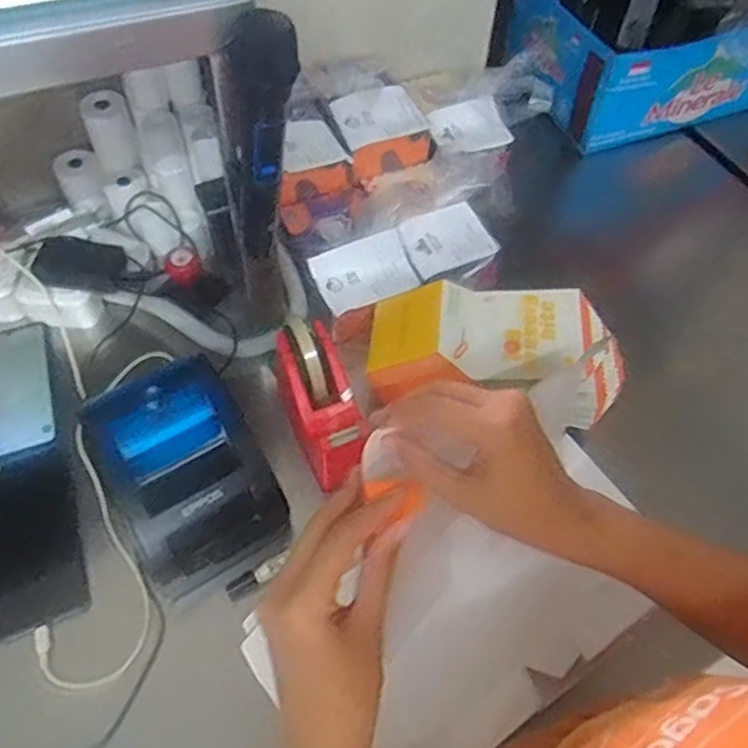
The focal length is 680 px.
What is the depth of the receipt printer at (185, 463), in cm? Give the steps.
Opposite edges: (160, 364), (251, 567)
Physical size: about 20.2 cm
Size in the image = sqrt((251 - 160)^2 + (567 - 364)^2) = 222 px
Depth = focal length * physical size / size in the image = 680 * 20.2 / 222 = 61.9 cm
